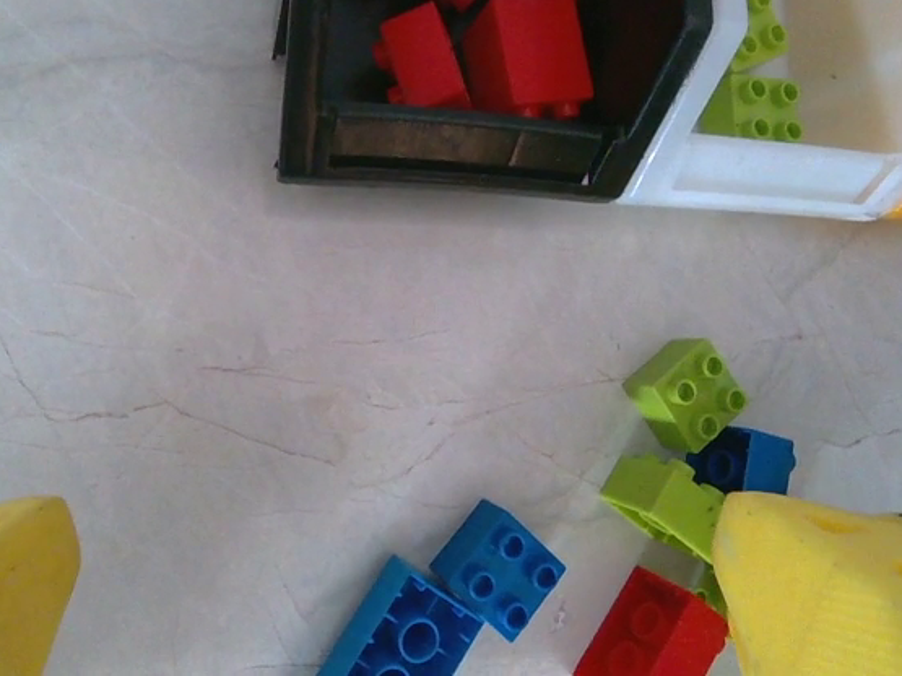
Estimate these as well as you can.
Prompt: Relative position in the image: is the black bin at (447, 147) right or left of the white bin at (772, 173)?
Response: left

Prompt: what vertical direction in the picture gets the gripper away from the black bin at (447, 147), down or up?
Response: down

